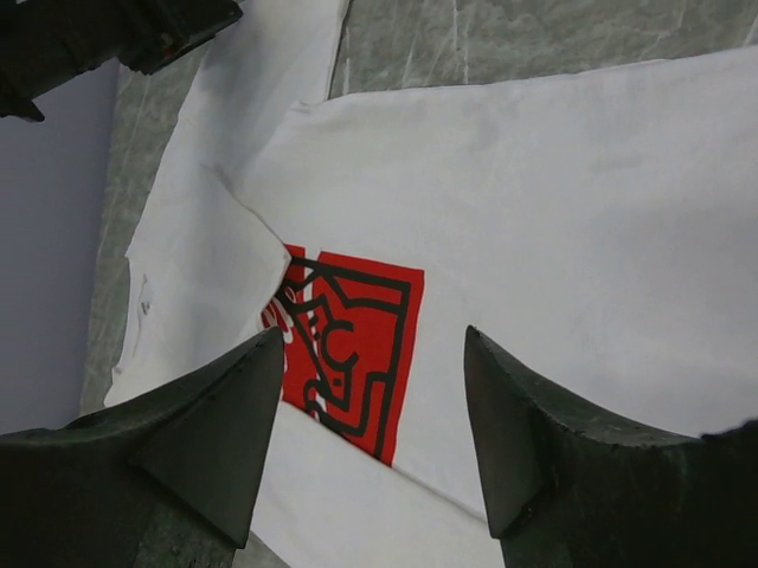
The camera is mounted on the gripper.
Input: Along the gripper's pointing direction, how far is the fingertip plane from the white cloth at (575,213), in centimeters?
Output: 11 cm
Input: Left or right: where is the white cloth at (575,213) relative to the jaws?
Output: right
